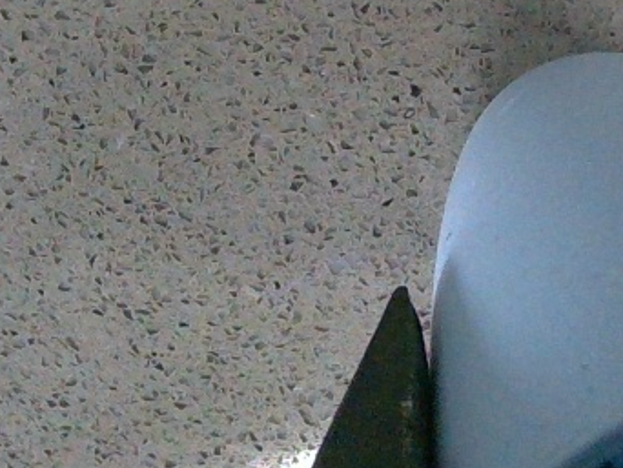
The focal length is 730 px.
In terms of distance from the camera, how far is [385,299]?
0.182 meters

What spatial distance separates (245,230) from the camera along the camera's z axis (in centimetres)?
18.4

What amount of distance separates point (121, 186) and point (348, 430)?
127 millimetres

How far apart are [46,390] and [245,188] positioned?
78 mm

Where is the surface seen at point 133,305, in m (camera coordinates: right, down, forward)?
(-0.045, 0.018, 0.193)

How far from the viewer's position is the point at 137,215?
0.186 meters

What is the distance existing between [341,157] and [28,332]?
0.095 meters

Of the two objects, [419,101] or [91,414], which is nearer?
[419,101]

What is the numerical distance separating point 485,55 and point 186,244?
0.087m

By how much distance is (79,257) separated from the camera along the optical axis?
0.627 ft

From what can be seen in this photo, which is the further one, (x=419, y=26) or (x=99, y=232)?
(x=99, y=232)

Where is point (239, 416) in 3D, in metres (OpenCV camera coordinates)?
(-0.019, 0.047, 0.197)

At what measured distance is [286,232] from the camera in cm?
18.2

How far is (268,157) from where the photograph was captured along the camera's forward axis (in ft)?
0.586

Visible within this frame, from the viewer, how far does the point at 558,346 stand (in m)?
0.066

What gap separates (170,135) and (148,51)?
0.021m

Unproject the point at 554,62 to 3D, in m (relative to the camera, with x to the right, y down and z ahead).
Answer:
(0.054, -0.038, 0.155)

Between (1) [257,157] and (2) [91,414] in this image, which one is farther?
(2) [91,414]

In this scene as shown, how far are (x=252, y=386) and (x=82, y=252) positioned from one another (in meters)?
0.056

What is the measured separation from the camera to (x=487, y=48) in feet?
0.531

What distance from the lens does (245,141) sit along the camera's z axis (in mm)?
178
